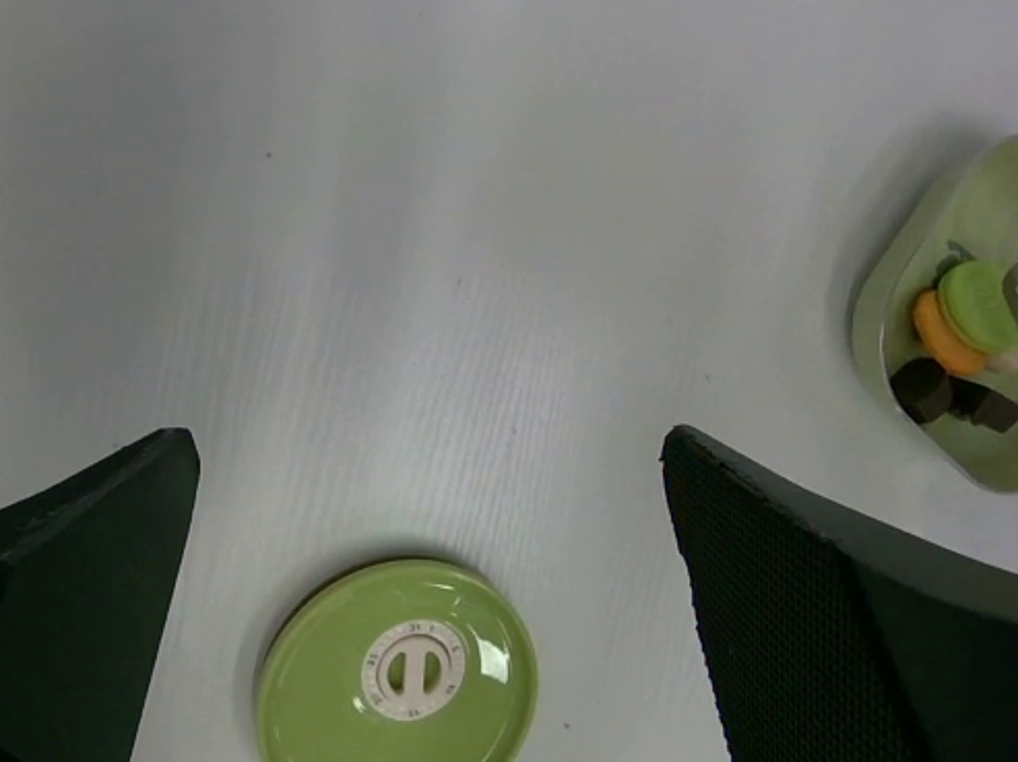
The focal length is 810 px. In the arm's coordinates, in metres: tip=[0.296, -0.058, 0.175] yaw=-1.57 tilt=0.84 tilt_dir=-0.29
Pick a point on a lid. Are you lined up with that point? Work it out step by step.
Lid: at (397, 690)
Spot straight below the gripper: (298, 364)
Error right in the picture ≈ 0.037 m
Error up in the picture ≈ -0.131 m
Picture right, in the arm's axes = (cos(yaw), sin(yaw)) = (cos(-1.57), sin(-1.57)) = (0.001, -1.000)
Picture up, in the arm's axes = (-sin(yaw), cos(yaw)) = (1.000, 0.001)
Move = error right × picture right + error up × picture up = 0.037 × (0.001, -1.000) + (-0.131) × (1.000, 0.001) = (-0.131, -0.037) m
Target = tip + move = (0.296, -0.058) + (-0.131, -0.037) = (0.165, -0.095) m
Distance to move = √((-0.131)² + (-0.037)²) = 0.136 m
Lined up (within 0.02 m)? 0.136 ≥ 0.02, so no
